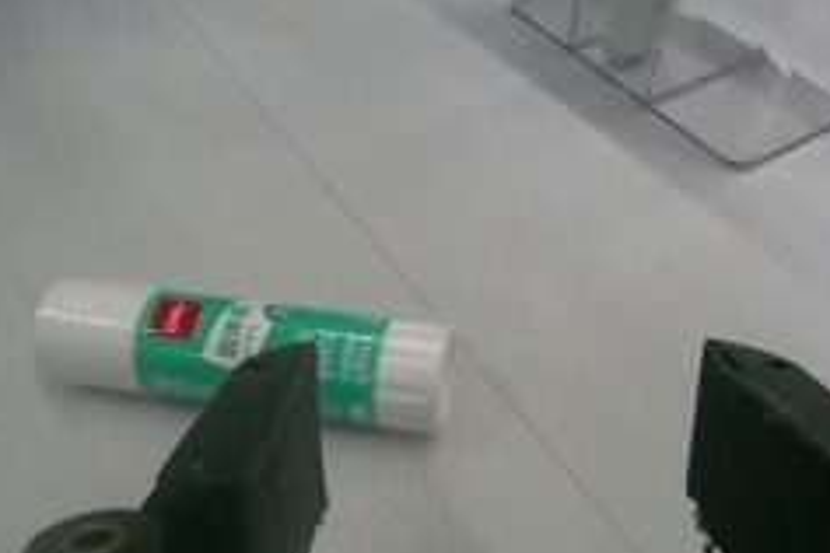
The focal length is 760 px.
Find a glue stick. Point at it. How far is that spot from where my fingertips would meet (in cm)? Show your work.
Where the fingertips would meet: at (499, 414), depth ≈ 11.2 cm
Glue stick: at (134, 337), depth ≈ 17.0 cm
Forward = object depth − fingertip depth = 17.0 − 11.2 = 5.8 cm
Right of the fingertips ≈ -7.7 cm
Down from the fingertips ≈ -1.3 cm
Straight-line distance = √(forward² + right² + down²) = √(5.8² + (-7.7)² + (-1.3)²) = 9.7 cm
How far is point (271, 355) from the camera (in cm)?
9.7
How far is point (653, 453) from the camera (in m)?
0.177
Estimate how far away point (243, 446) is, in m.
0.075
